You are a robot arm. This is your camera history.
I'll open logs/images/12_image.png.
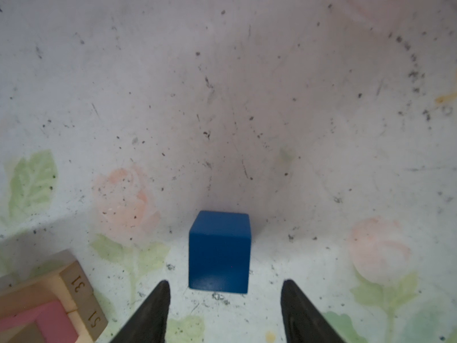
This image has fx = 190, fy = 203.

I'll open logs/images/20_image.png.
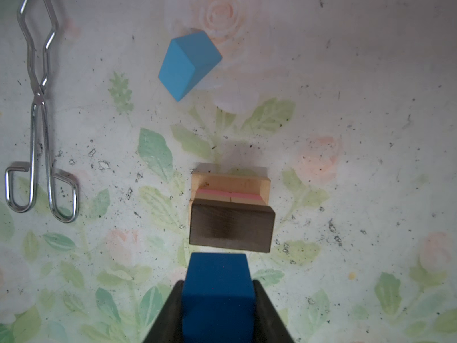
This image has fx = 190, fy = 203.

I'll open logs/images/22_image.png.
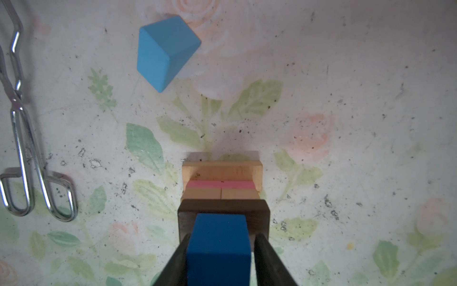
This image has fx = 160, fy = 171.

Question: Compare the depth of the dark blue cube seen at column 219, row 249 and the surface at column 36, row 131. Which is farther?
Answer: surface at column 36, row 131

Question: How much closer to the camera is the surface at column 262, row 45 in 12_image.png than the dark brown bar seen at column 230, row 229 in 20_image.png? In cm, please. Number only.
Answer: 2.9

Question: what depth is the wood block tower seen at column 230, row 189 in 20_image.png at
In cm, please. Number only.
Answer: 18.1

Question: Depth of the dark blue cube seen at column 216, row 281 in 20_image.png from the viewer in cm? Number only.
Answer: 8.3

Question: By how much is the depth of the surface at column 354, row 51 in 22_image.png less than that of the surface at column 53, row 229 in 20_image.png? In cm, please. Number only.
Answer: 6.2

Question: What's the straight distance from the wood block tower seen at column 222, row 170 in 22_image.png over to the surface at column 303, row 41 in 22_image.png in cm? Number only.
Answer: 12.5

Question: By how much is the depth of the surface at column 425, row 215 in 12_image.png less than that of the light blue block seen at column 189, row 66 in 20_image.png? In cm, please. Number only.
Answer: 4.3

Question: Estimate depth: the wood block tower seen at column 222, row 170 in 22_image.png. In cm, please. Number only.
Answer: 14.8

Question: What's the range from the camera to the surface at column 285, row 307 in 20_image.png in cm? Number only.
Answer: 21.8

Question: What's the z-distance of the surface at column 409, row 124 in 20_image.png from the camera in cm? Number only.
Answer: 19.3

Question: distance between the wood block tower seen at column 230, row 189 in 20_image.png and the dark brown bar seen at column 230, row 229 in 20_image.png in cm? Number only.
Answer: 5.1

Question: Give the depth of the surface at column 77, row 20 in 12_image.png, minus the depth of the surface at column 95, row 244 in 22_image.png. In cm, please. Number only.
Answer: -7.6

